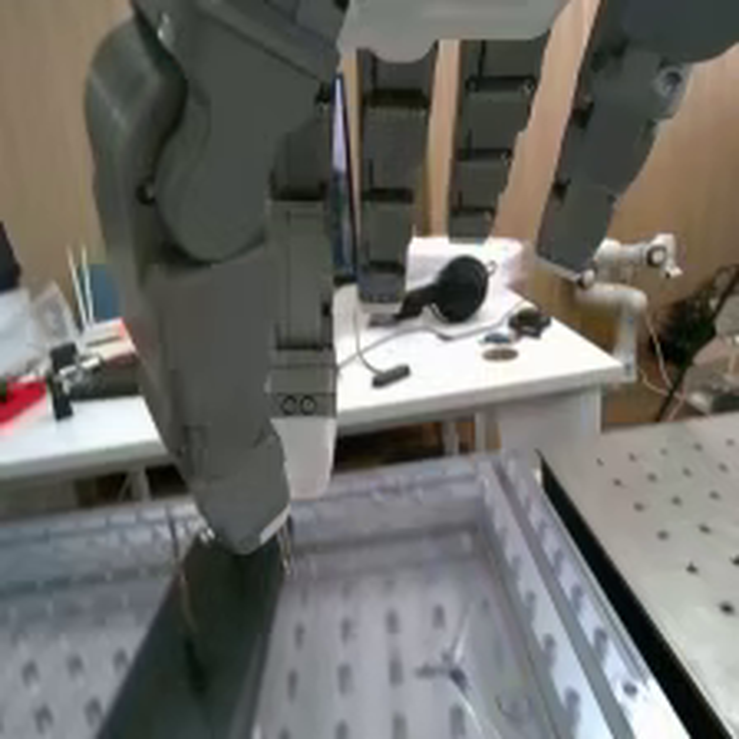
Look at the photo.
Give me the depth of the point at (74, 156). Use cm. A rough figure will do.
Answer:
249
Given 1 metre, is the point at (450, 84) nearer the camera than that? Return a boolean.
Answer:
false
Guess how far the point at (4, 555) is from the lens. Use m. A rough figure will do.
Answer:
0.34
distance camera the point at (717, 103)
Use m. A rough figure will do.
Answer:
2.48
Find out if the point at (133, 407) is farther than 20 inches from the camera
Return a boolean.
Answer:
true
